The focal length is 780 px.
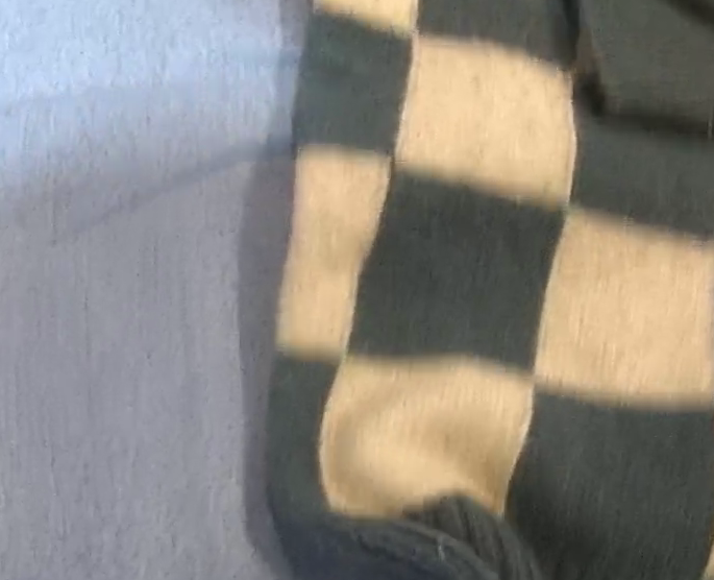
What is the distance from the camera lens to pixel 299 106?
219mm

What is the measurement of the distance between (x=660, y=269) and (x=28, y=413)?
0.183 metres

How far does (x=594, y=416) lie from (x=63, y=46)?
197 mm

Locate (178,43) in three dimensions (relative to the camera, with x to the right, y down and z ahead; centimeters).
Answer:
(-5.7, -7.7, 22.8)

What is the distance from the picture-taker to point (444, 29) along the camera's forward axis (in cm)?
23.0

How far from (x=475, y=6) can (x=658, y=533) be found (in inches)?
6.64

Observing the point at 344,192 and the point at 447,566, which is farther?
the point at 344,192

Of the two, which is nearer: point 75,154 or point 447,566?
point 447,566

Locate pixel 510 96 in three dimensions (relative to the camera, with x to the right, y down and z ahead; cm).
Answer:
(4.4, -5.9, 22.5)

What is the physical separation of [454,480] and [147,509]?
0.267 ft

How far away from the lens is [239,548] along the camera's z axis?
191 millimetres

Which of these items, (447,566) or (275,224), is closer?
(447,566)

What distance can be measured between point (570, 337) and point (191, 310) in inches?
4.07

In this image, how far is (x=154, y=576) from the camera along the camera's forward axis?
0.188 meters

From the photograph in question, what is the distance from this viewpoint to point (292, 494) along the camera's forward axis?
0.185 m

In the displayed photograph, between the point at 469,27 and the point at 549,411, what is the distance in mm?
122

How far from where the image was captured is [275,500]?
0.187 metres

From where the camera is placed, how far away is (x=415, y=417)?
0.190 m

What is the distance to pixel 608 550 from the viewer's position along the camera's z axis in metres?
0.183

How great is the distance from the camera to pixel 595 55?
0.737ft

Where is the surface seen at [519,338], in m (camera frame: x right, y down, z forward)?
(0.043, 0.013, 0.202)
